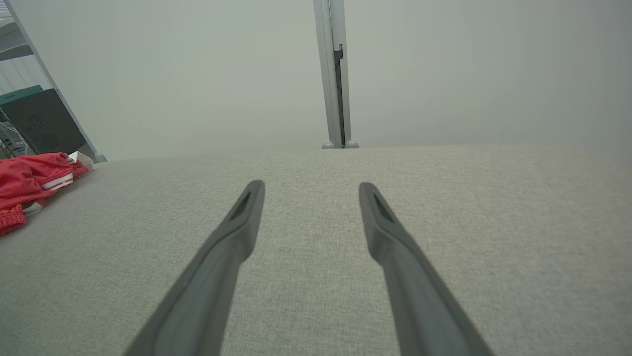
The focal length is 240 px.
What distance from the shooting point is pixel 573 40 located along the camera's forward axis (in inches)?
18.52

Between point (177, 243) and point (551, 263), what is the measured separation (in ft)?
1.137

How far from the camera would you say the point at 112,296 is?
0.700 ft

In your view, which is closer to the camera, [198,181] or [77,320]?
[77,320]

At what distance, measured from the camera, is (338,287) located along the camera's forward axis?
19.5 centimetres

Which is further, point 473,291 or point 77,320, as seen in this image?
point 77,320

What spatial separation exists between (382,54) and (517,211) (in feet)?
1.513

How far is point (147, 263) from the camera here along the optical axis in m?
0.239

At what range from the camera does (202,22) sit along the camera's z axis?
1.982 ft

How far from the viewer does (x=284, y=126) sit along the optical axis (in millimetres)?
718

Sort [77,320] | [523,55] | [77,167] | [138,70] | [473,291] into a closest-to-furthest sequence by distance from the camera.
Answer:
1. [473,291]
2. [77,320]
3. [77,167]
4. [523,55]
5. [138,70]

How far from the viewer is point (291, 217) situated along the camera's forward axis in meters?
0.269

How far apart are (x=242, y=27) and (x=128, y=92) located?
468 mm

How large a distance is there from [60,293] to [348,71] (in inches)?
24.83

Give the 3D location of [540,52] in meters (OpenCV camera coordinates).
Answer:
(0.484, -0.262, 0.496)

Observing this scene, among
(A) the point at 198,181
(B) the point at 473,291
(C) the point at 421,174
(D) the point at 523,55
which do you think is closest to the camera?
(B) the point at 473,291

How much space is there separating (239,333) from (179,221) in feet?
0.549

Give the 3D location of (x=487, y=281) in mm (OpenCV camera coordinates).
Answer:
(133, 82, 183)

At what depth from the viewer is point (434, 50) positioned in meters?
0.539

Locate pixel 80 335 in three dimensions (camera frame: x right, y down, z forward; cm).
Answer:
(-19.6, 13.4, 18.8)

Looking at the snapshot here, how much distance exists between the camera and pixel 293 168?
36.9cm

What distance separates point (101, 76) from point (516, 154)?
1.100m

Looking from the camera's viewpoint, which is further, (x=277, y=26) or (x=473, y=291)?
(x=277, y=26)
